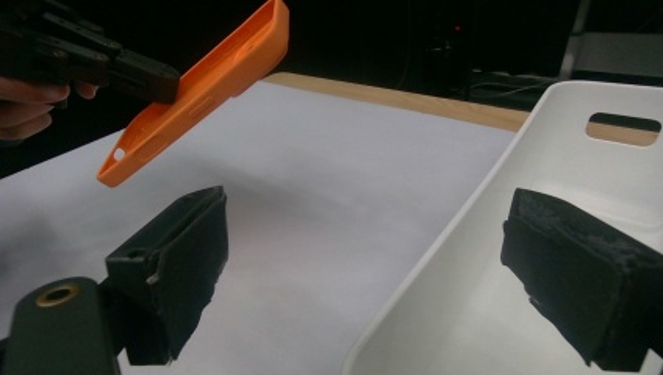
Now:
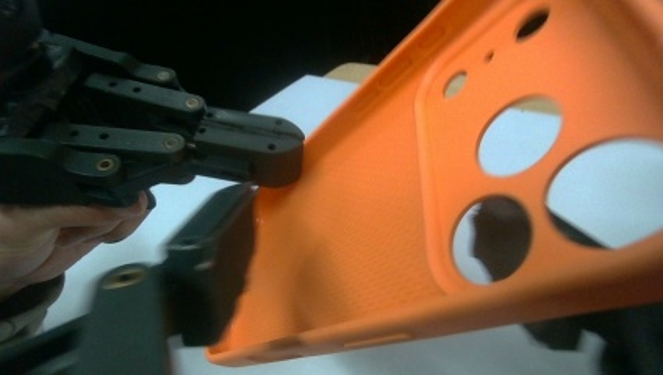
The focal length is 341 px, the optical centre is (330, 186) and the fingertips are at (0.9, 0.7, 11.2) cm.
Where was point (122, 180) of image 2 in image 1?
[66, 67]
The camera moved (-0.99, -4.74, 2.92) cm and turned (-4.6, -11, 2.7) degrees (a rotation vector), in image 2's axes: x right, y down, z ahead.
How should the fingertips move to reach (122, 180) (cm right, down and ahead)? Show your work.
Match in image 1: (66, 67)
Lens distortion: small
With the camera's turn undone = (66, 67) rotated by (4.6, 11, -2.7) degrees = (147, 62)
Disparity in y = 62 − 180 = -118 px
Pixels from centre = 62 − 186 = -124 px
Depth = (focal length × move down − pixels from centre × move ahead) ÷ disparity = (341 × (-4.74) − (-124) × 2.92) ÷ (-118) = (-1616.34 − (-362.08)) ÷ (-118) = -1254.26 ÷ (-118) = 10.6 cm
Right of the camera = (x − centre x) × depth ÷ focal length = (122 − 330) × 10.6 ÷ 341 = -6.5 cm
Down from the camera = (y − centre y) × depth ÷ focal length = (180 − 186) × 10.6 ÷ 341 = -0.2 cm
From the fingertips = (right, down, depth) − fingertips = (-6.5, -0.2, 10.6) − (0.9, 0.7, 11.2) = (-7.4, -0.9, -0.6) cm
Between the fingers? no
